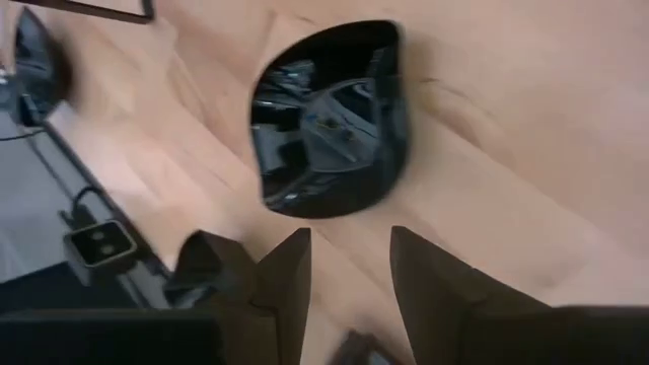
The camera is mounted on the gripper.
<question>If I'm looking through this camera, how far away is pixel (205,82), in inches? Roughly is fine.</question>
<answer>approx. 9 in</answer>
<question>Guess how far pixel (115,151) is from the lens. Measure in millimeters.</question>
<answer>approx. 311 mm</answer>
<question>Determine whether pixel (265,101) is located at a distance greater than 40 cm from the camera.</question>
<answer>no</answer>
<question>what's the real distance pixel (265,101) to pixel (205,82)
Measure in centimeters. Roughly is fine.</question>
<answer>approx. 9 cm</answer>
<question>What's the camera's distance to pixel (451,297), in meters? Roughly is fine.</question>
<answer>approx. 0.07 m</answer>
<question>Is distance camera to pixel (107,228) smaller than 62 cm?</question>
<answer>yes</answer>
